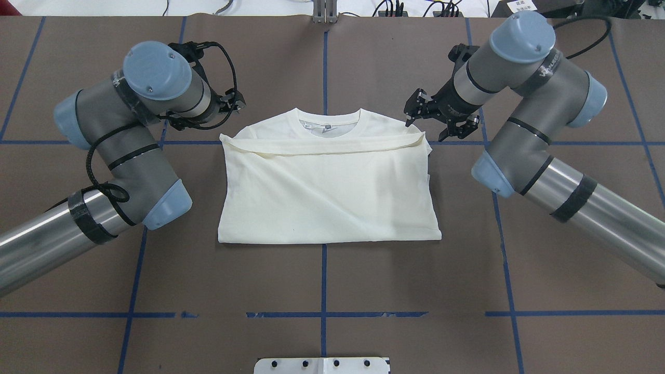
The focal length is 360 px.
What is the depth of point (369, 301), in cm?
76.7
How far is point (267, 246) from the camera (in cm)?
80.8
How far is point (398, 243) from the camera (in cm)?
81.2
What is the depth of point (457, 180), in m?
0.865
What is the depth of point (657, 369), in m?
0.731
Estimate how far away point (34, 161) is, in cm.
86.8
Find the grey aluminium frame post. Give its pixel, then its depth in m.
(324, 11), 0.989 m
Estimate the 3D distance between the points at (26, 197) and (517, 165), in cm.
102.6
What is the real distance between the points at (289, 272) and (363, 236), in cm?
18.1
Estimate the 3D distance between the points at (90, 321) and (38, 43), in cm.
77.7
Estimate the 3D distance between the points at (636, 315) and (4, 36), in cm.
170.1
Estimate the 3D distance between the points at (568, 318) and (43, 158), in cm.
123.9
